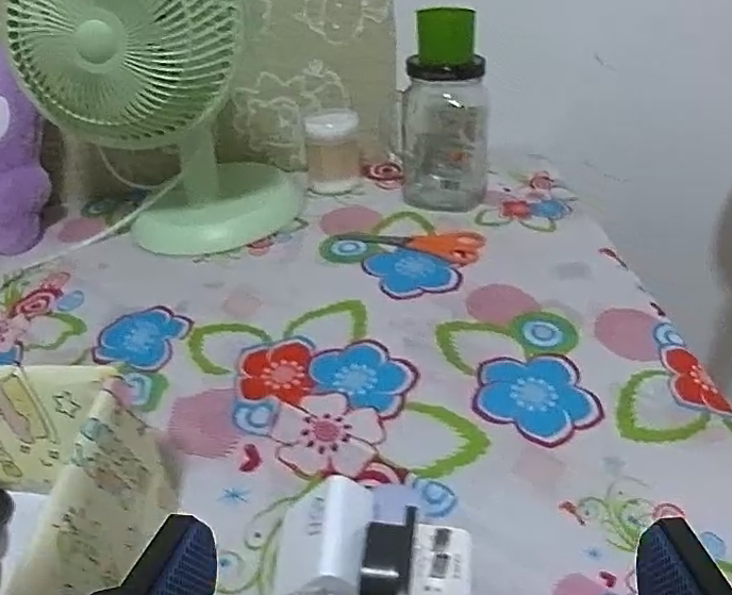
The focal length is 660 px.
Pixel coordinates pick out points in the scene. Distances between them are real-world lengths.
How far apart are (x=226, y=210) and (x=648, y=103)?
49.8cm

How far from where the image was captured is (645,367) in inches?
15.98

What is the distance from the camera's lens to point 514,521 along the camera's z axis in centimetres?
31.4

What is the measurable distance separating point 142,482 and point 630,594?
240mm

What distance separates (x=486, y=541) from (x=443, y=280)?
0.801 feet

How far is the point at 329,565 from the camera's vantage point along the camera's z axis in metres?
0.25

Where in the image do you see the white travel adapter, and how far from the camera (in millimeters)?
(371, 560), 254 millimeters

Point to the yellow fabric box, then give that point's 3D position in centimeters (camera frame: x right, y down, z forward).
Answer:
(111, 465), at (-11.2, 7.1, 26.3)

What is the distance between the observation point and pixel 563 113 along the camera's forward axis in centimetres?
71.1

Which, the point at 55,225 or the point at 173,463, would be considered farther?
the point at 55,225

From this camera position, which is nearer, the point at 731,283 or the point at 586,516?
the point at 586,516

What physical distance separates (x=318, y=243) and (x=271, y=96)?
212 millimetres

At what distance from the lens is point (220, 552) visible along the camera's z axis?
0.31 m

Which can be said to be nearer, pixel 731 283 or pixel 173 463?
pixel 173 463

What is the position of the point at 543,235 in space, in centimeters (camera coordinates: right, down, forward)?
(15.5, -5.6, 56.0)

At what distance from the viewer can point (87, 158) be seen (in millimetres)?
692

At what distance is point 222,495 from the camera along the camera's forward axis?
343mm

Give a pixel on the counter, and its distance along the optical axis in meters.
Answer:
(537, 303), 0.474 meters

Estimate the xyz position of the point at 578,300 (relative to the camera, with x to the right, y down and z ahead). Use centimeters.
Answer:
(16.0, 0.1, 47.6)

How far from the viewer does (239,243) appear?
0.58 meters
